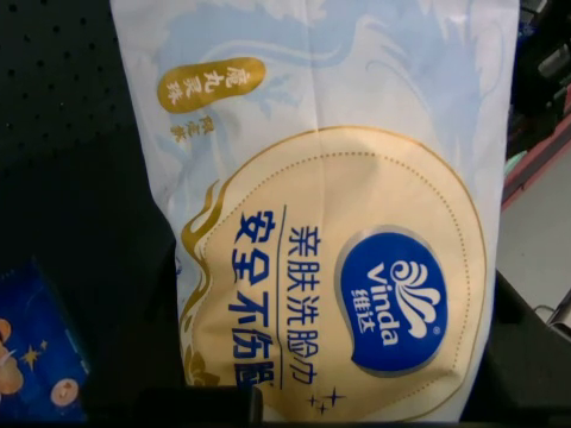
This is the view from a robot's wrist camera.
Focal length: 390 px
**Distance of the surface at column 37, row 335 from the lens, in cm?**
26.2 cm

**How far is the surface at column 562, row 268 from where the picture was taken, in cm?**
149.2 cm

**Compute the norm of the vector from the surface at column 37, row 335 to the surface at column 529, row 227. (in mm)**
1741 mm

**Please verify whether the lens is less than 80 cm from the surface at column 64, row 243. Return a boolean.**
true

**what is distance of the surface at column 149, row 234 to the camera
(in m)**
0.379 m

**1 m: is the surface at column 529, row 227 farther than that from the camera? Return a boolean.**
true

